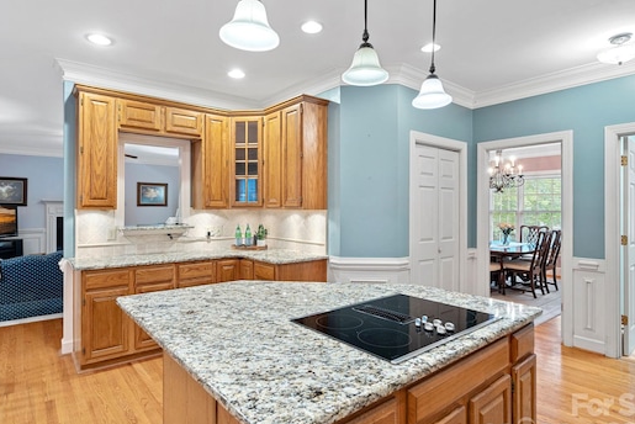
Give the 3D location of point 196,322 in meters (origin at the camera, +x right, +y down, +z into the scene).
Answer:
(-0.50, 0.45, 1.53)

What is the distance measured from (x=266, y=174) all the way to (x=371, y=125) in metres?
1.29

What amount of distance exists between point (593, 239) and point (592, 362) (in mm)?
1111

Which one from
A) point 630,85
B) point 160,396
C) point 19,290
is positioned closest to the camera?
point 160,396

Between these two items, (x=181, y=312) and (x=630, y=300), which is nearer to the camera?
(x=181, y=312)

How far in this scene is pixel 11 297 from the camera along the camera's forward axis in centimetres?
429

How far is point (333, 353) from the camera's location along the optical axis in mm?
1239

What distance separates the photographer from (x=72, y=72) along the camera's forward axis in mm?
3381

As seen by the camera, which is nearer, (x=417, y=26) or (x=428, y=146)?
(x=417, y=26)

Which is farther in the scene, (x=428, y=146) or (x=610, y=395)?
(x=428, y=146)

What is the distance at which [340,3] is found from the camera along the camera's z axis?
244cm

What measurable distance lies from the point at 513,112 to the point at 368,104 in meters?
1.74

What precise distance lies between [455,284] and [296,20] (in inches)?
127

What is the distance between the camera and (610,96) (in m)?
3.51

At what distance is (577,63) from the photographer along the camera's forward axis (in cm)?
352

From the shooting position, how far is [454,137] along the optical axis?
13.9 feet

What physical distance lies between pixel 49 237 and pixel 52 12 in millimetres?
7378

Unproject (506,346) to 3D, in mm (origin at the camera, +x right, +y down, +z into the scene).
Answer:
(811, 580, 1646)

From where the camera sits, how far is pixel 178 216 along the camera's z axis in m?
4.21

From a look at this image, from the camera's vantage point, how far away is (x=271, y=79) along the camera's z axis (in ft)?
12.8

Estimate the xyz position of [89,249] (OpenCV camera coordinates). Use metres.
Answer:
(-2.21, 0.36, 3.52)

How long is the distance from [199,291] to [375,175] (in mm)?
2163

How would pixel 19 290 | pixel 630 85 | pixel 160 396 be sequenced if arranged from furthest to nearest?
pixel 19 290 → pixel 630 85 → pixel 160 396
